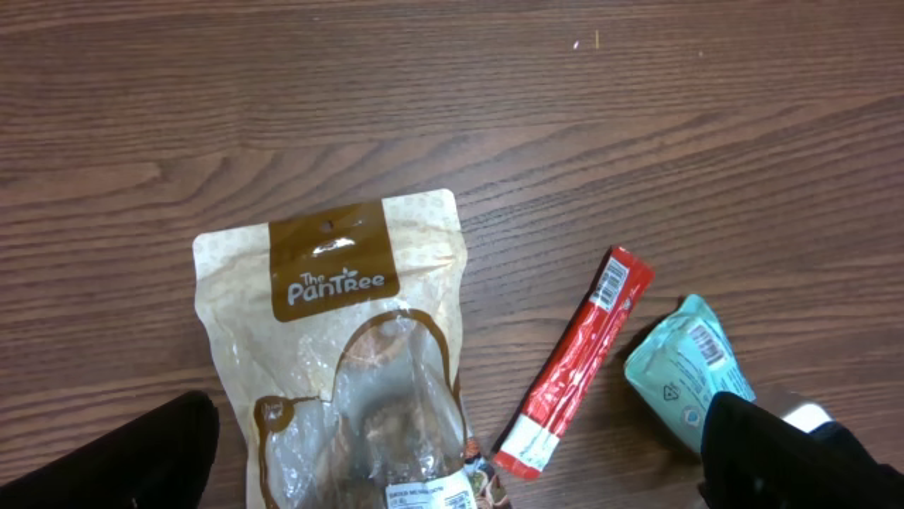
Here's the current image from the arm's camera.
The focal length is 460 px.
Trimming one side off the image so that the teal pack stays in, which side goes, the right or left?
Left.
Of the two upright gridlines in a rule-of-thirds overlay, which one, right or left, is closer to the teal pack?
Right.
